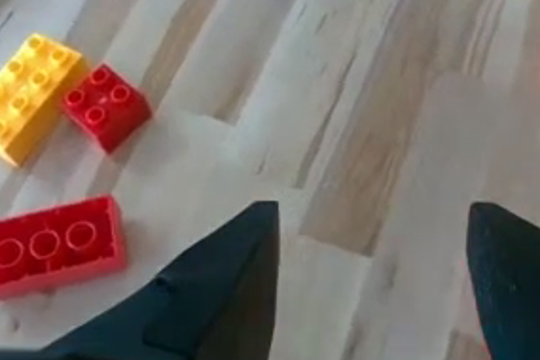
If you cropped inward from the right edge of this photo, which would be cut off first, the yellow block at <18, 95> or the small red block at <107, 103>?
[a] the small red block
[b] the yellow block
Answer:
a
Moving the yellow block at <18, 95> only sideways to close the gap with the small red block at <107, 103>, does it go right or left?
[a] left
[b] right
Answer:
b
